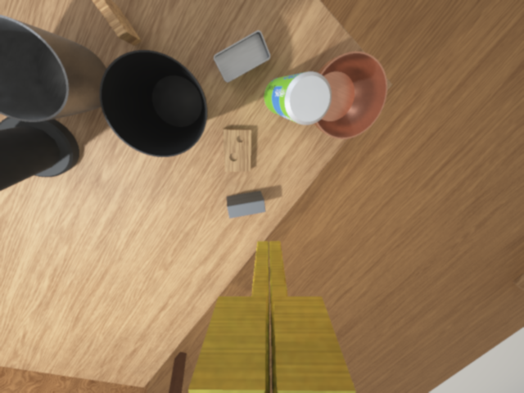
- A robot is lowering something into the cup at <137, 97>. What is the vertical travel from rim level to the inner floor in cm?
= 12.6
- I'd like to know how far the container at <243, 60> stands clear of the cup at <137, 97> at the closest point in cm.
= 3.8
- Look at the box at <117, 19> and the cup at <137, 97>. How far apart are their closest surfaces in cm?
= 3.8
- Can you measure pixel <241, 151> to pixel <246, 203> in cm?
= 8.8
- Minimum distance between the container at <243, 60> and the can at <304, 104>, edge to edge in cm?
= 2.7
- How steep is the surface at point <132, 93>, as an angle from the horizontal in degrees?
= 84
